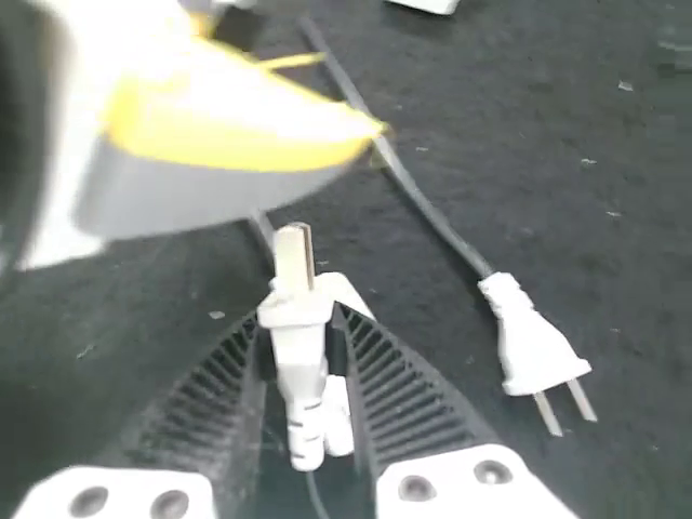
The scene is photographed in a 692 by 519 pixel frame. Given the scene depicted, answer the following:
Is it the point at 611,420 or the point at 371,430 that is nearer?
the point at 371,430

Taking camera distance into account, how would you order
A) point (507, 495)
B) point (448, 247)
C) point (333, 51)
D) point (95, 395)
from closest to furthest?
1. point (507, 495)
2. point (95, 395)
3. point (448, 247)
4. point (333, 51)

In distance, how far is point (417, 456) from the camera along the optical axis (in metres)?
0.081

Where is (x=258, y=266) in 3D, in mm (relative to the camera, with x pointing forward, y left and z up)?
(170, 28, -5)

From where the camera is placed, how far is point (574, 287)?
0.177 m

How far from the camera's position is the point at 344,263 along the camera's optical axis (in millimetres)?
173

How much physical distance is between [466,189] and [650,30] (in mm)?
124

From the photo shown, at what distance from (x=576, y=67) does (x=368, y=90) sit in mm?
91

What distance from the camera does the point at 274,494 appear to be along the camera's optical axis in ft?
0.483

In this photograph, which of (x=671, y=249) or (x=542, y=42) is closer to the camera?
(x=671, y=249)

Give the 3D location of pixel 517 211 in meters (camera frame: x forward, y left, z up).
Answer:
(0.185, -0.067, 0.015)

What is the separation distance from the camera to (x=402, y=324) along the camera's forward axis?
16.7 cm

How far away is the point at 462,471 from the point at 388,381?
0.026 m

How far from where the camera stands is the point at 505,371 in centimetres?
16.2

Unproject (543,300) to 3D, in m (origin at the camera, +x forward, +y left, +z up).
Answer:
(0.174, -0.072, -0.017)

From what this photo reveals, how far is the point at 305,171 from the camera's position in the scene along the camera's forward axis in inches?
3.12

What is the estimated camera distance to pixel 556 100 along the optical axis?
0.203 m

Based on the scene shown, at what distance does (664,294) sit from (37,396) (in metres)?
0.214

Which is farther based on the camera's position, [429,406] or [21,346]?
[21,346]

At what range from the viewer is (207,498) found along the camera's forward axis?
0.234 ft

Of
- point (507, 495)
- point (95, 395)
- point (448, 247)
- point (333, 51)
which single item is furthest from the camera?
point (333, 51)

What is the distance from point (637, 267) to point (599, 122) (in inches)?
2.44

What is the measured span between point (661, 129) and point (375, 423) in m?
0.189
